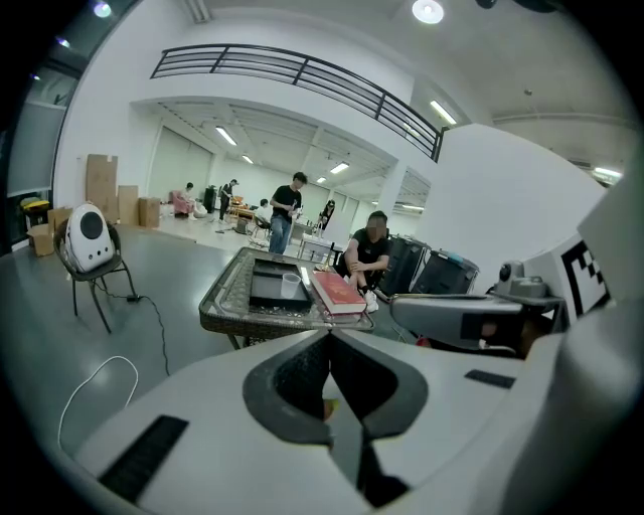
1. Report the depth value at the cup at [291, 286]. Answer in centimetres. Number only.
53.6
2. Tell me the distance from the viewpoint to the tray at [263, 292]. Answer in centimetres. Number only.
54.0
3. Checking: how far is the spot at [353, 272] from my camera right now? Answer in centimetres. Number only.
132.6
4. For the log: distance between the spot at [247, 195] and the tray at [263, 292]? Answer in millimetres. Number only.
5720
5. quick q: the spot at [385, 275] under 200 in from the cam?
yep
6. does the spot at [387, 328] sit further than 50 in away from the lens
yep
